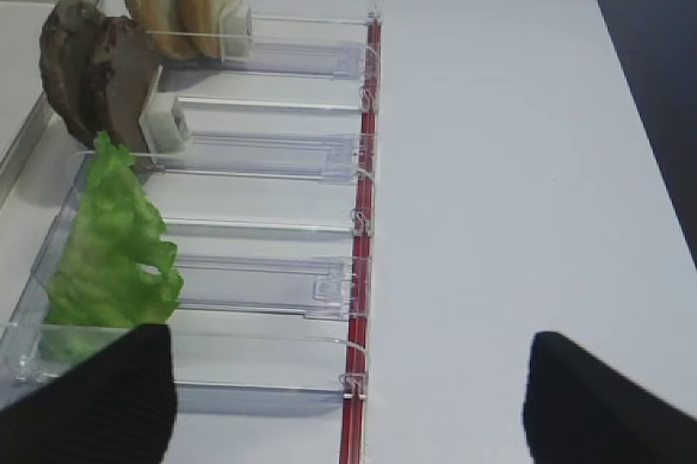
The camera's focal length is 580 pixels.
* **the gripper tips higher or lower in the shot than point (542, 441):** higher
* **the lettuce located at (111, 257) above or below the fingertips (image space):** above
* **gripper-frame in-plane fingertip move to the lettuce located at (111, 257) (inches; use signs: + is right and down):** -4.5, 1.6
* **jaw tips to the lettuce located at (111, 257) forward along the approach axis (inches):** 5.8
